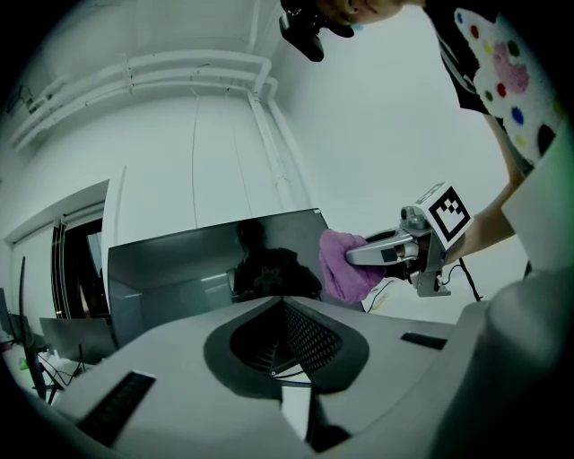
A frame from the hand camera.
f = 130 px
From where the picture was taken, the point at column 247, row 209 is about 0.782m away.
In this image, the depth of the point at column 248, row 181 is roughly 0.843m.
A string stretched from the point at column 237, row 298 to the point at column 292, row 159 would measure 1.065m.
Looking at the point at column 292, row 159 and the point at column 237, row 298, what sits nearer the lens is the point at column 237, row 298.
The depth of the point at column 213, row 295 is 0.249m.
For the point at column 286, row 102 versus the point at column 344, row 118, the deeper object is the point at column 286, row 102.
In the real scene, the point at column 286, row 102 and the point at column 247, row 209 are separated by 1.601m, point to point.
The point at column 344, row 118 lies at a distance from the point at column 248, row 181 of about 0.895m.
